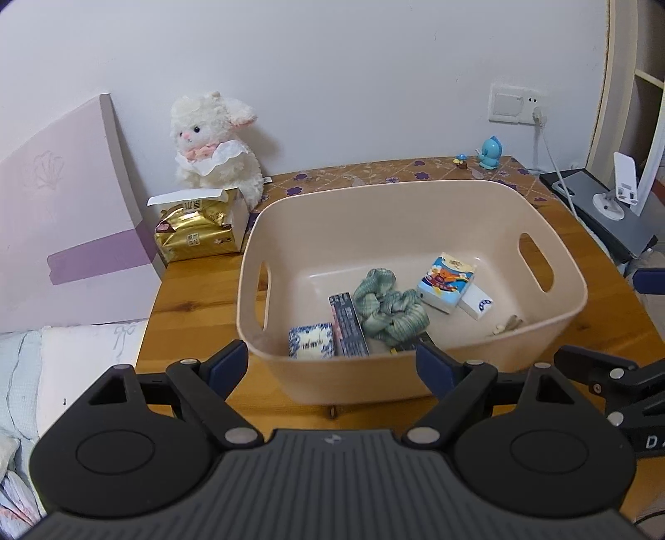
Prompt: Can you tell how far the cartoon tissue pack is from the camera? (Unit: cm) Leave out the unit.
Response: 33.4

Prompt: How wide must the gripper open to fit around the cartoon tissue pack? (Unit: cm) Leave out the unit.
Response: 5.0

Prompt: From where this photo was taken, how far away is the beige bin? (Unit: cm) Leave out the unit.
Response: 34.9

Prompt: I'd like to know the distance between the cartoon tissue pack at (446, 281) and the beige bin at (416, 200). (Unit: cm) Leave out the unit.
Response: 10.1

